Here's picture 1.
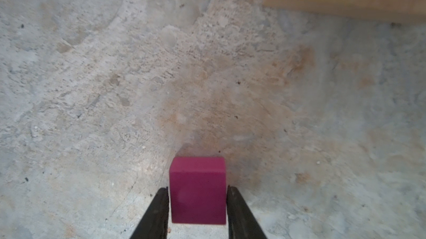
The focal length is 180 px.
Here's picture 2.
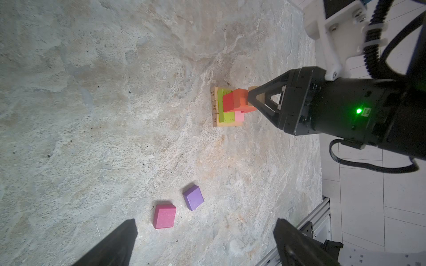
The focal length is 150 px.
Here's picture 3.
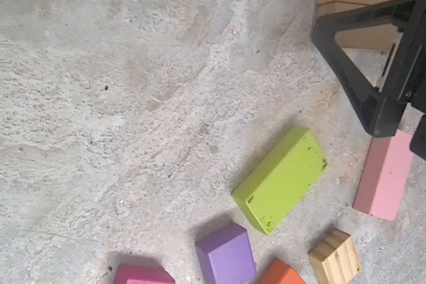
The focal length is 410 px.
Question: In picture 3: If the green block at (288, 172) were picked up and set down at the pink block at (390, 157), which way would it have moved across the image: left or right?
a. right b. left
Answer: a

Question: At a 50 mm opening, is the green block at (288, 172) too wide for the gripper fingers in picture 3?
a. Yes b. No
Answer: b

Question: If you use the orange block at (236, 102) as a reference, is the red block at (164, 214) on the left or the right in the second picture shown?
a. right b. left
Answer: b

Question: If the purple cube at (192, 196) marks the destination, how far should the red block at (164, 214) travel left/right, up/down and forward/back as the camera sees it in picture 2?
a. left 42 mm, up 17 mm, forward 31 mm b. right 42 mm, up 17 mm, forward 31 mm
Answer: b

